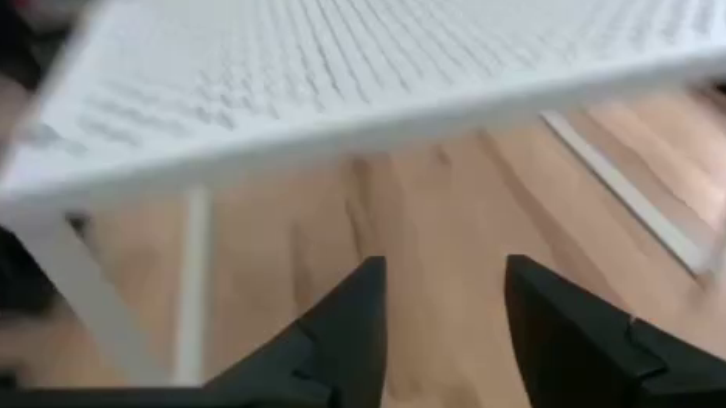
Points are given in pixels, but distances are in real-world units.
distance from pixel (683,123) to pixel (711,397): 43.6 cm.
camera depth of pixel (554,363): 7.9 cm.
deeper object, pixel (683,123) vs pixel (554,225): Pixel (683,123).
